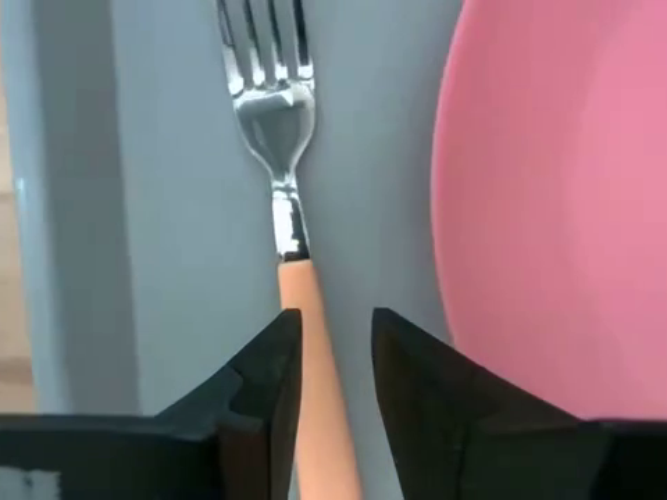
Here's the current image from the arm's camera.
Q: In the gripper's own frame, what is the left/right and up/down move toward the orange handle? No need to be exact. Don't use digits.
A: One millimetre to the left / forty-one millimetres down.
